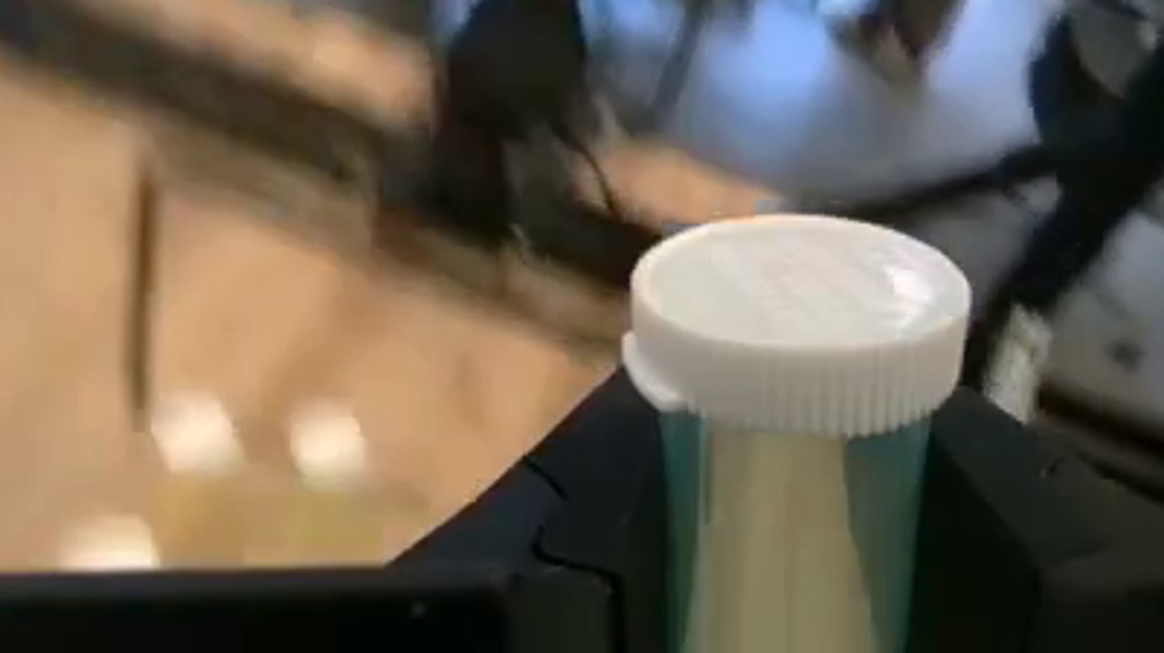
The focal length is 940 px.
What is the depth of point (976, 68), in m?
3.53
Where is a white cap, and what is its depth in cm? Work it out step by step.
Location: (799, 311)
Edges: (634, 305), (960, 342)
Size in the image = √((960 - 634)² + (342 - 305)²) = 328 px
Real size ≈ 2.6 cm
Depth = focal length · real size / size in the image = 940 · 2.6 / 328 = 7.5 cm
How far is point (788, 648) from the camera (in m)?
0.08
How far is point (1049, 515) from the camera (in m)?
0.07
